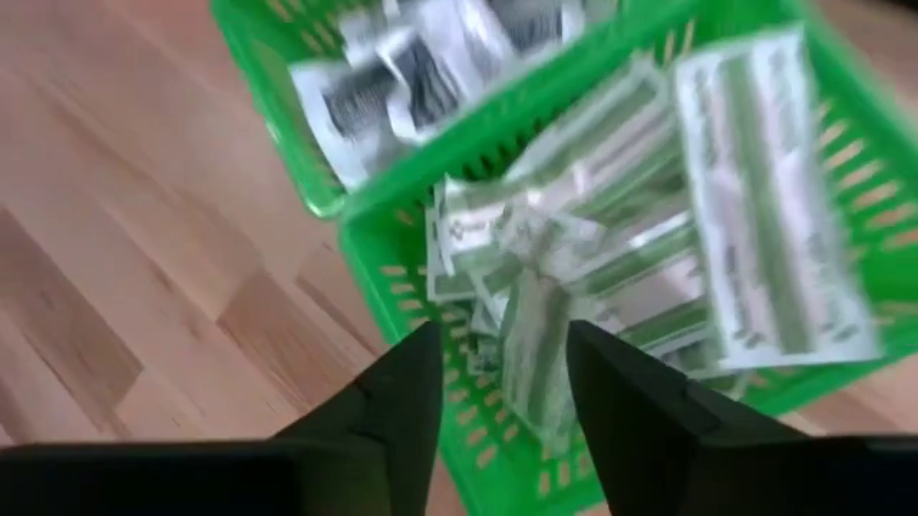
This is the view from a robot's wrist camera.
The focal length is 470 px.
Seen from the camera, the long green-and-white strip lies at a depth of 12.3 centimeters.
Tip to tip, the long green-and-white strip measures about 9.0 centimeters.
